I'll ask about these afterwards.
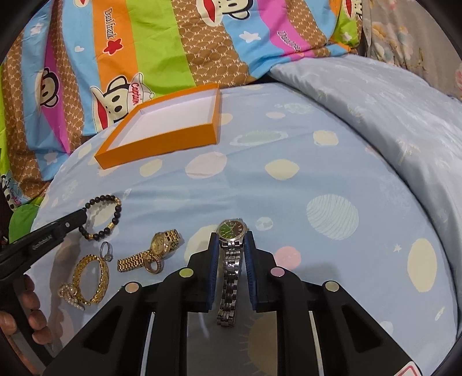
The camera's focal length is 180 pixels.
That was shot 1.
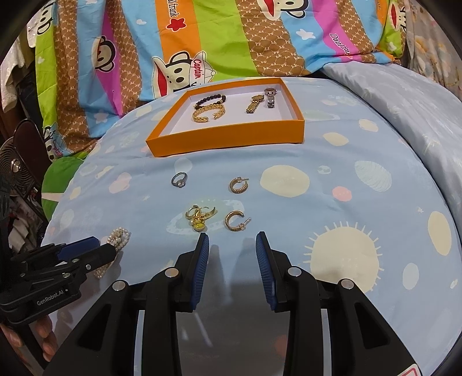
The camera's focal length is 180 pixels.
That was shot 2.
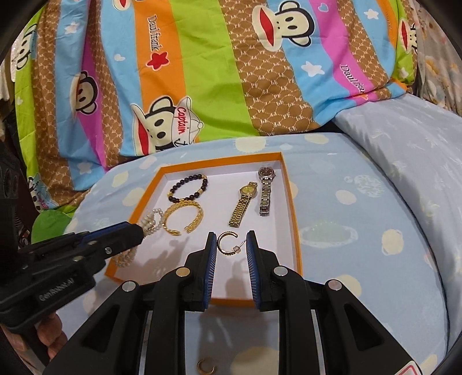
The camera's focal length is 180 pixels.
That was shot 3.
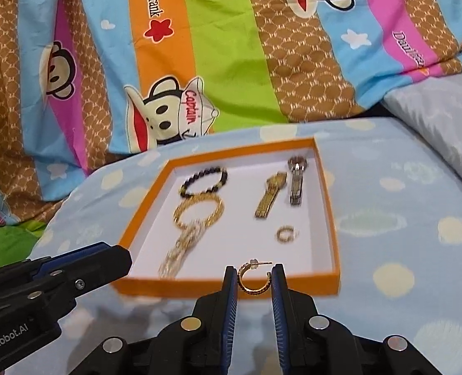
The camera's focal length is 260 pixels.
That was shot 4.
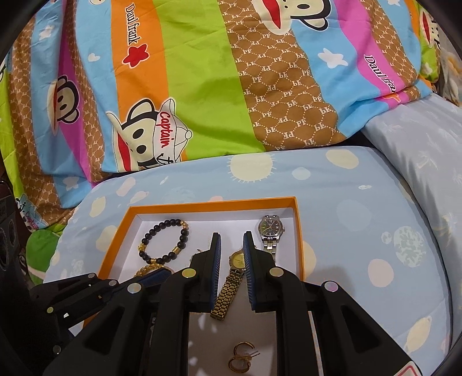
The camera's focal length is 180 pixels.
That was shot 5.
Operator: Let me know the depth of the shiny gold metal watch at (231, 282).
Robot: about 5.8 inches
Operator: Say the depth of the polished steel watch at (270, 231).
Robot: about 6.6 inches
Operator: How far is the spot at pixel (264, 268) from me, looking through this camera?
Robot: about 3.3 inches
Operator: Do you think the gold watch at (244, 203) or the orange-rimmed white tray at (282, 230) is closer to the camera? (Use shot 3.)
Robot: the orange-rimmed white tray
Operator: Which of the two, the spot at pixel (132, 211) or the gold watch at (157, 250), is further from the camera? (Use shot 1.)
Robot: the spot at pixel (132, 211)
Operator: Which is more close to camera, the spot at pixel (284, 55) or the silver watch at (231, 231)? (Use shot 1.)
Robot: the silver watch at (231, 231)
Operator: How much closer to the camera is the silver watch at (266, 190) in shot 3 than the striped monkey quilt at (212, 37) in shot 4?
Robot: 10.2 inches
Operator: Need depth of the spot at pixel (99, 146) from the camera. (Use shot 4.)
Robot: about 22.6 inches
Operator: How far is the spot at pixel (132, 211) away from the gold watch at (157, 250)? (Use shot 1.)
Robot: about 2.7 inches
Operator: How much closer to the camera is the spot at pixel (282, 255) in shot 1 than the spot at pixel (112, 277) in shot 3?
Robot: 1.1 inches
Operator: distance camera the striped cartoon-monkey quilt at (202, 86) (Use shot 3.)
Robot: about 15.7 inches
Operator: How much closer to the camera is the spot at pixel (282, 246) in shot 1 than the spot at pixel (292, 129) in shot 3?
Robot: 9.1 inches
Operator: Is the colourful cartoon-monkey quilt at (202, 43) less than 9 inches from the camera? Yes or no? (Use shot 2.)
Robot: no
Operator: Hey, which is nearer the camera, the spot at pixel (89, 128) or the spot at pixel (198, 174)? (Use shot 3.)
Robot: the spot at pixel (198, 174)
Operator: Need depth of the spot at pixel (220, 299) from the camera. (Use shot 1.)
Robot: about 4.3 inches
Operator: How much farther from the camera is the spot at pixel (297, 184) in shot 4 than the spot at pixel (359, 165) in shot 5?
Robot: 3.0 inches
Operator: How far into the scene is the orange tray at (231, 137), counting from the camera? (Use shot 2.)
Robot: about 8.1 inches
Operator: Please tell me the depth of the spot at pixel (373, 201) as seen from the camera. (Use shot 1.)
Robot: about 5.2 inches
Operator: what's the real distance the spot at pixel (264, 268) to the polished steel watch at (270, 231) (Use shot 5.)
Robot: about 3.4 inches
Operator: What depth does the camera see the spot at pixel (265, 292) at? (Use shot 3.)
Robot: about 2.7 inches
